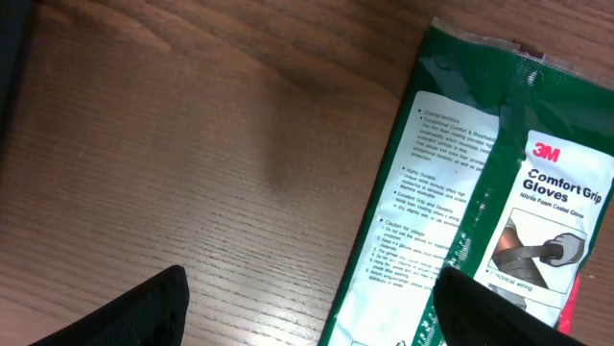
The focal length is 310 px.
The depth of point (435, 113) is 0.18 m.
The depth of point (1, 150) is 0.19 m.
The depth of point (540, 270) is 0.18 m.
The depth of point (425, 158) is 0.18 m.
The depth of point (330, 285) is 0.20 m.
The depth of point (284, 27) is 0.19 m.
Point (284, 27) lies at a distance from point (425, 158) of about 0.11 m.
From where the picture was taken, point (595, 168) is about 0.18 m away.
